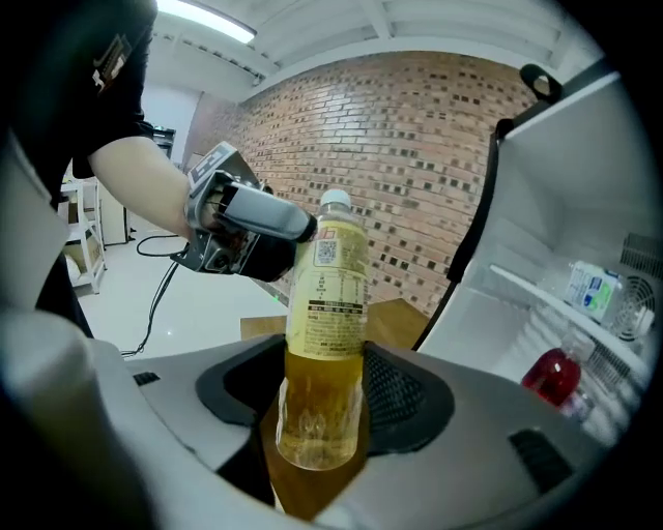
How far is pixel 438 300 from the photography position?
0.82 m

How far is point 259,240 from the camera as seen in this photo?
0.491ft

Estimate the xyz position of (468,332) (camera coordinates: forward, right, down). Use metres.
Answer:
(0.209, 0.249, 0.129)

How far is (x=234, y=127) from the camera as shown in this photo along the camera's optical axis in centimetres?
178.1

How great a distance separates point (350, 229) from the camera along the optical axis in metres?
0.10

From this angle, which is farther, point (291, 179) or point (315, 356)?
point (291, 179)

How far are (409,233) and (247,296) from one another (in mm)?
1669

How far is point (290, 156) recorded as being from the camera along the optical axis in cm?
127.3

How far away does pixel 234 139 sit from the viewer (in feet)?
5.86

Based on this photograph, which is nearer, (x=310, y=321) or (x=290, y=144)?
(x=310, y=321)

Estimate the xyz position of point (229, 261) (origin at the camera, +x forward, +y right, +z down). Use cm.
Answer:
(16.1, -11.4, 0.1)

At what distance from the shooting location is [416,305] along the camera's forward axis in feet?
2.96

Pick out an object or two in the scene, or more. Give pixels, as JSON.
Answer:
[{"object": "red drink", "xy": [553, 379]}, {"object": "white-blue carton", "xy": [593, 288]}]

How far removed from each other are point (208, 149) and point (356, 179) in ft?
11.67

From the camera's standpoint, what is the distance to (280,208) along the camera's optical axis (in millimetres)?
113

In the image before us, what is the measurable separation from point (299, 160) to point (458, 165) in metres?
1.19

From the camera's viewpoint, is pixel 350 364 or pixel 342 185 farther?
pixel 342 185

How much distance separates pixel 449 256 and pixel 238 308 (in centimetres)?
177.3
